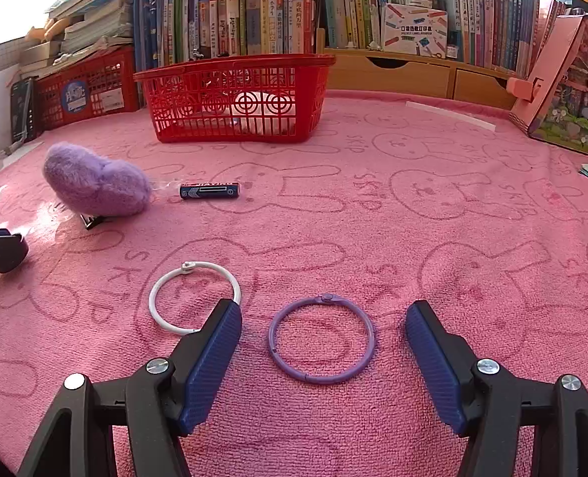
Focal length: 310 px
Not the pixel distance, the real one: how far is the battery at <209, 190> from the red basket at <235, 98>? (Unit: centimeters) 12.0 cm
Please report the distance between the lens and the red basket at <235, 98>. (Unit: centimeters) 26.8 cm
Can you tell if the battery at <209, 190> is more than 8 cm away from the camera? Yes
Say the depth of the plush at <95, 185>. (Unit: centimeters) 15.2 cm
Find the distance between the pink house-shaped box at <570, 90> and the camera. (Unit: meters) 0.290 m
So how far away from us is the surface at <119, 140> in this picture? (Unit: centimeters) 34.9 cm
